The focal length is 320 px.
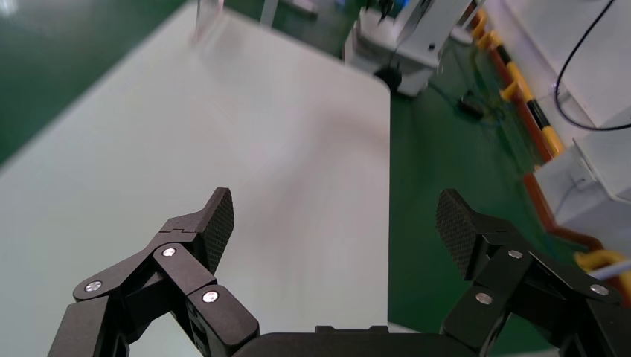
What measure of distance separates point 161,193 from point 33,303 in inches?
7.39

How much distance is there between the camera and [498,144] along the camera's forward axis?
2308mm

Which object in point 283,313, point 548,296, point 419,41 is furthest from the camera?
point 419,41

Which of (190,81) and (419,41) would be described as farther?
(419,41)

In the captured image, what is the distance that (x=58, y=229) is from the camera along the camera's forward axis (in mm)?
388

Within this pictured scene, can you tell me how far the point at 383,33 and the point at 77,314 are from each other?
6.470ft

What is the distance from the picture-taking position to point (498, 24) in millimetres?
2877

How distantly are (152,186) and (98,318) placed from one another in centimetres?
43.3

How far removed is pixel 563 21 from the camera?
2295 millimetres

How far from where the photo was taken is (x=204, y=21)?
0.69 meters

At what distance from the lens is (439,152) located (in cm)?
191.2

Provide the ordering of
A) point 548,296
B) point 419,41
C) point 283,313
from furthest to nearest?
point 419,41 → point 283,313 → point 548,296

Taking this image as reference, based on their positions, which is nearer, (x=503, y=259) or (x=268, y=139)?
(x=503, y=259)

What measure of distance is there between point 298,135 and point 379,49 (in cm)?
135.0

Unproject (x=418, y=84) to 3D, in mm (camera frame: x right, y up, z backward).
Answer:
(629, 602, -1982)

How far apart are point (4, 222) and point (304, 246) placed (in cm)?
38.0

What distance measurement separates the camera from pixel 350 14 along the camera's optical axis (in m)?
2.48

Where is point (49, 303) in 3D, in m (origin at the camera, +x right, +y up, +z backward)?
(-0.289, -0.132, -0.348)

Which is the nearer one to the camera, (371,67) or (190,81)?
(190,81)

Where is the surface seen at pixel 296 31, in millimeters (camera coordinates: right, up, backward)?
(-121, 941, -2011)

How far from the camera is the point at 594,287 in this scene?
93mm

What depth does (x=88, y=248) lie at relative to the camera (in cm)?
39.1

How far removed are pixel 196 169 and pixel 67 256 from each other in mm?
205
